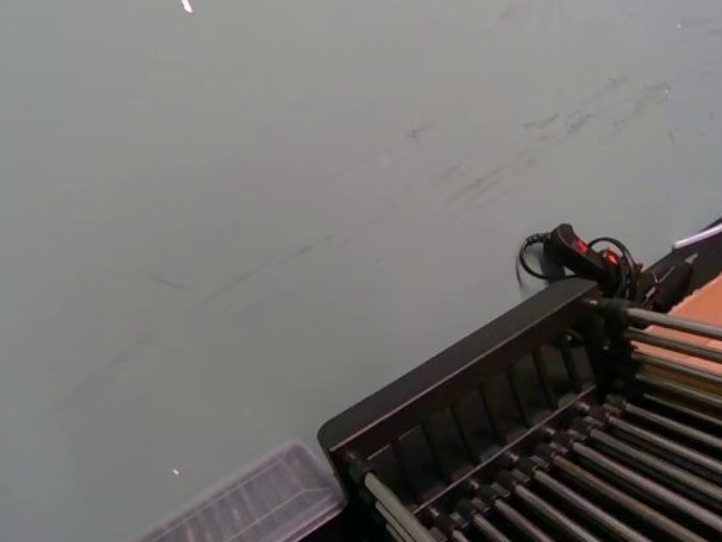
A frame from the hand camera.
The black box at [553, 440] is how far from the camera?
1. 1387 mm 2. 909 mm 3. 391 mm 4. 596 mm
3. 391 mm
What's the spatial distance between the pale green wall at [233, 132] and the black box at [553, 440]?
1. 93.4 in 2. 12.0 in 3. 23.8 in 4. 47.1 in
2. 12.0 in
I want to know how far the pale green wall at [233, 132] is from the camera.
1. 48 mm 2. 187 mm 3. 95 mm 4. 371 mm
4. 371 mm
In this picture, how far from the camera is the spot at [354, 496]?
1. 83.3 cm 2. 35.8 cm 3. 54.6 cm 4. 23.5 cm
2. 35.8 cm
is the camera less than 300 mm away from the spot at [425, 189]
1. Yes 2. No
2. No
